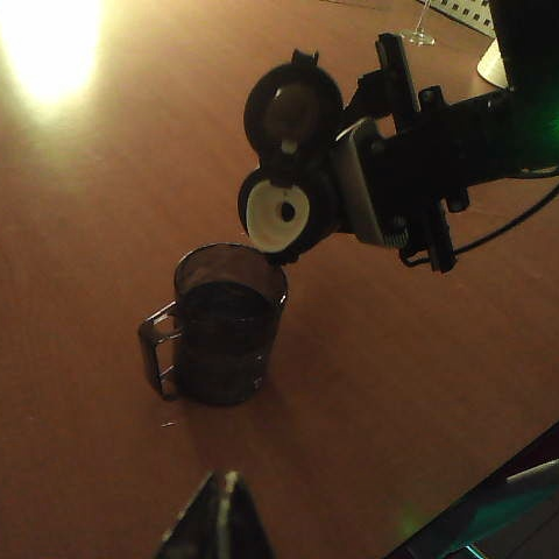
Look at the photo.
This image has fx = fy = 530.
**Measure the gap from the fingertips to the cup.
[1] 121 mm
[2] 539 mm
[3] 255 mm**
[3] 255 mm

